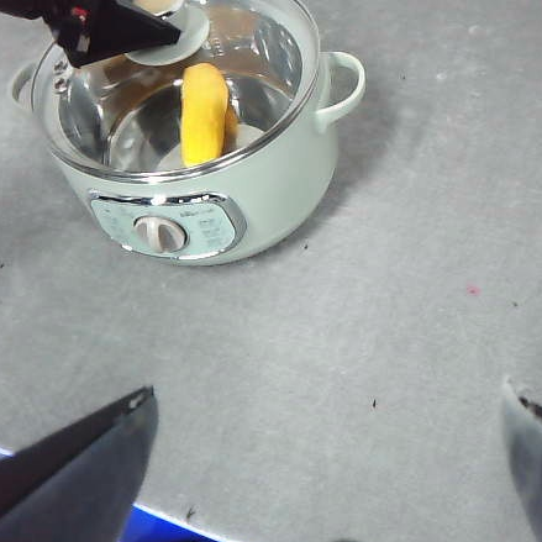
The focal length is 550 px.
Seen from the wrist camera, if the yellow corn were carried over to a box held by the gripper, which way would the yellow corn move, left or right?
Right.
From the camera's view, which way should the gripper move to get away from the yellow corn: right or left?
Right.
